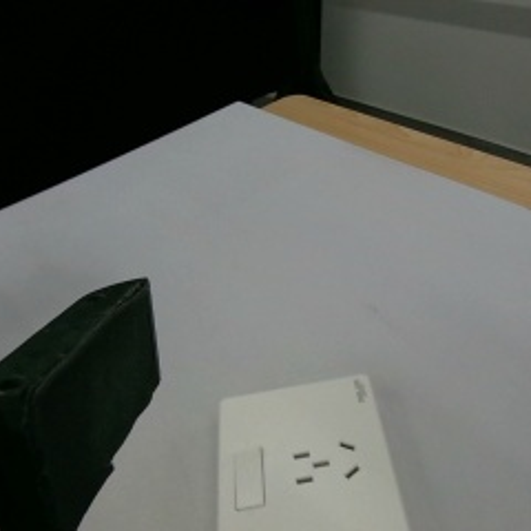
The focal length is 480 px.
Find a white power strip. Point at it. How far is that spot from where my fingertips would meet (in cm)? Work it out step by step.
Where the fingertips would meet: at (364, 293), depth ~ 11.2 cm
White power strip: at (306, 465), depth ~ 23.4 cm
Ahead = object depth - fingertip depth = 23.4 - 11.2 = 12.2 cm
Right of the fingertips ~ -1.9 cm
Down from the fingertips ~ 9.1 cm
Straight-line distance = sqrt(ahead**2 + right**2 + down**2) = sqrt(12.2**2 + (-1.9)**2 + 9.1**2) = 15.3 cm
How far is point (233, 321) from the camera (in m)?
0.343
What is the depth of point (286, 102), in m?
0.667
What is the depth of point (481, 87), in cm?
148.7
